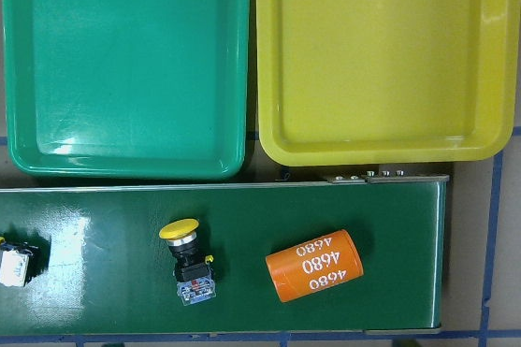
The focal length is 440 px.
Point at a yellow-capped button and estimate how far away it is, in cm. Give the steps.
Pixel: (179, 228)
Edge pixels: (159, 236), (198, 223)
Apparent size = √((198 - 159)² + (236 - 223)²) = 41 px
Actual size ≈ 4.0 cm
Distance from the camera = focal length × actual size / apparent size = 440 × 4.0 / 41 = 42.9 cm
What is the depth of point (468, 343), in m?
0.52
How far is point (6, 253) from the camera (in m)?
0.42
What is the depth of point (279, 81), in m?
0.47
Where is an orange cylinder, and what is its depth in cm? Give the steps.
Pixel: (322, 263)
Edge pixels: (272, 279), (357, 251)
Apparent size = √((357 - 272)² + (279 - 251)²) = 89 px
Actual size ≈ 8.3 cm
Distance from the camera = focal length × actual size / apparent size = 440 × 8.3 / 89 = 41.0 cm
